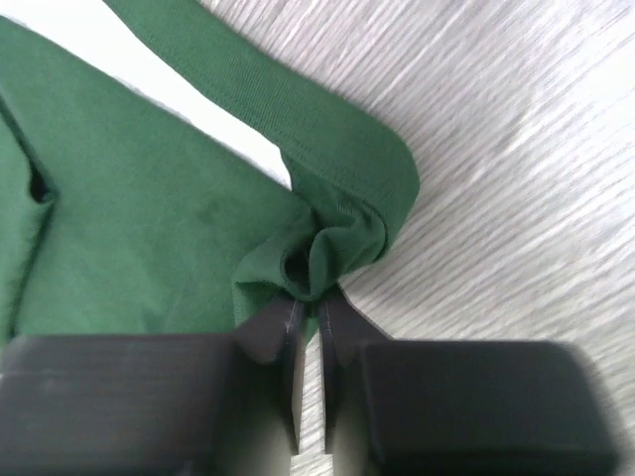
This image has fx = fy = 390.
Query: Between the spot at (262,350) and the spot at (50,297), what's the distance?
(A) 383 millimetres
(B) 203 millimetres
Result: B
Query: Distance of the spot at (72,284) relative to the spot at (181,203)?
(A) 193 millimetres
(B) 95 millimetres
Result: B
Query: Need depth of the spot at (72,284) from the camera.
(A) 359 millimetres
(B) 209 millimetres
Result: B
